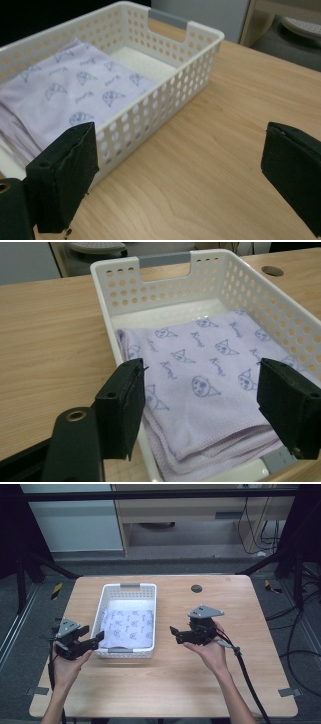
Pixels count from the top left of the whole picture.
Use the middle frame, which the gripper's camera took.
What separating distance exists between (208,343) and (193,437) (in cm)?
12.4

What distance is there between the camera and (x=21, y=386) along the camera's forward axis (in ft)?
0.85

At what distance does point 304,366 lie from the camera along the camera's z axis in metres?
0.24

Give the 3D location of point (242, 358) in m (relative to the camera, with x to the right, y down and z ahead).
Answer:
(0.096, -0.004, 0.249)

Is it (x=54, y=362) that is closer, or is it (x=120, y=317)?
(x=54, y=362)

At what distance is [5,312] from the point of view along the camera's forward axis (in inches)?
13.77

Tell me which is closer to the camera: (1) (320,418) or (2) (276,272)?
(1) (320,418)

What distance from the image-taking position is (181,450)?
0.17 m

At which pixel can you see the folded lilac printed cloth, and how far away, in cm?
[206, 377], 21.6 cm

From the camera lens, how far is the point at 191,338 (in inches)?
10.62

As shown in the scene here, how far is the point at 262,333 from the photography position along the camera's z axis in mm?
268

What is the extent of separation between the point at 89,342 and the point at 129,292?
0.09m

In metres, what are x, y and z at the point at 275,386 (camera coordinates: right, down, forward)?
(0.046, 0.010, 0.084)

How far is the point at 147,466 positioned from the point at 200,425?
0.257ft

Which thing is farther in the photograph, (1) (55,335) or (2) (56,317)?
(2) (56,317)

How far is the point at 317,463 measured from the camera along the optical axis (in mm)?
197

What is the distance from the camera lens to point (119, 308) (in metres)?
0.33

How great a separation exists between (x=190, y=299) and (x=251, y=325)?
0.405 feet
